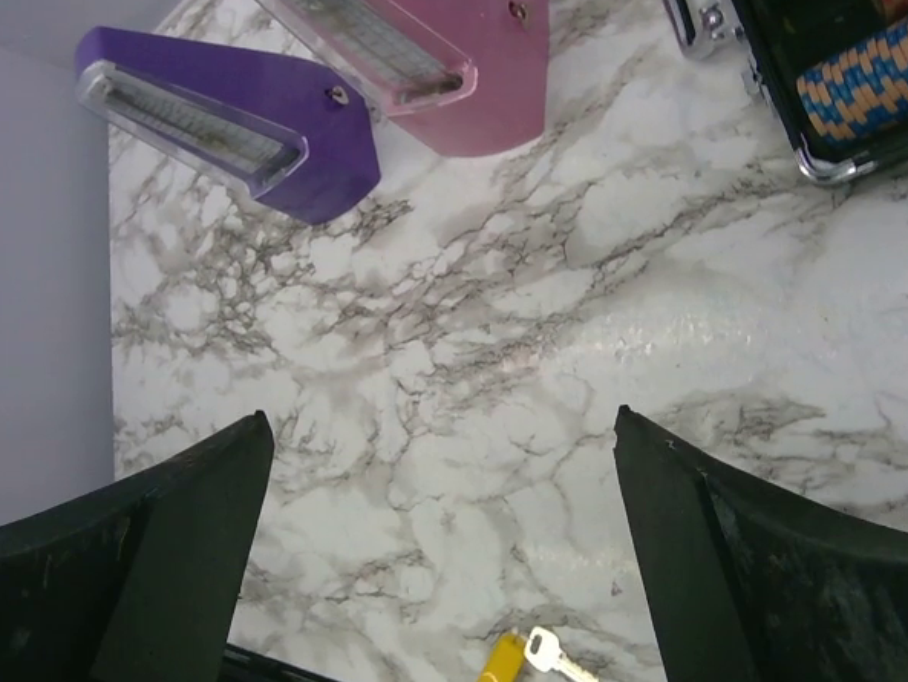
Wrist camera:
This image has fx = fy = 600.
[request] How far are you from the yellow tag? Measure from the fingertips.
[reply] About 30.1 cm from the yellow tag.
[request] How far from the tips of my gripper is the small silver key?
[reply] My estimate: 29.7 cm.
